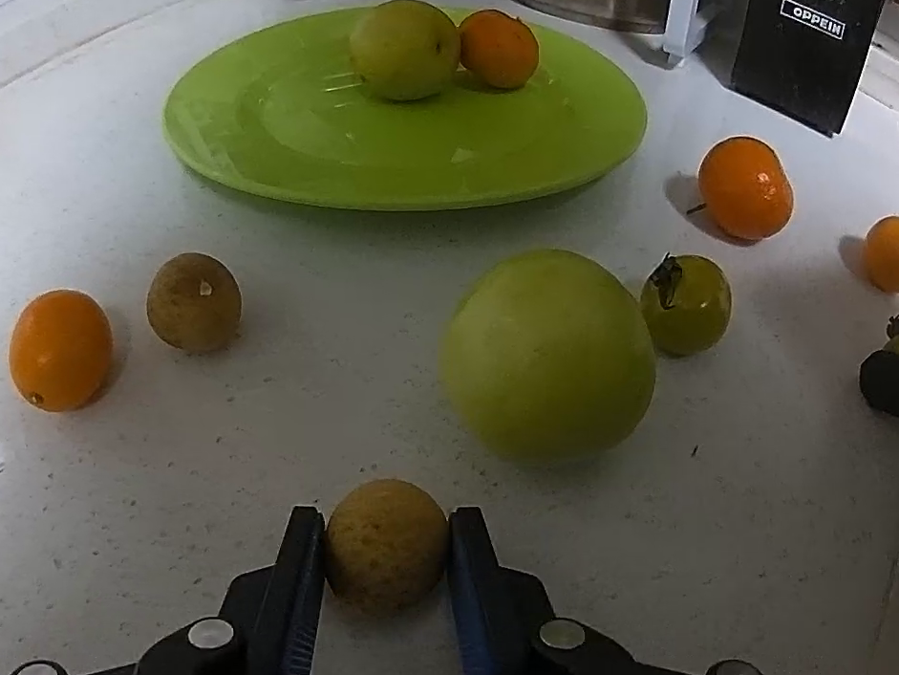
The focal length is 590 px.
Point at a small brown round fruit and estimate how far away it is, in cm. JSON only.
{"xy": [384, 543], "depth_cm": 10.7}
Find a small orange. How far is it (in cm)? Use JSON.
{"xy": [499, 49], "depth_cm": 23.7}
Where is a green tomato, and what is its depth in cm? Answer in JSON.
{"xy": [685, 303], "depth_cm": 14.7}
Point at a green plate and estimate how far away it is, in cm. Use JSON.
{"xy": [297, 156], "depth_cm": 21.9}
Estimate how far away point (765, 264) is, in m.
0.19
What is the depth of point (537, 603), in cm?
8.6
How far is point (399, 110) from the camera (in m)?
0.25
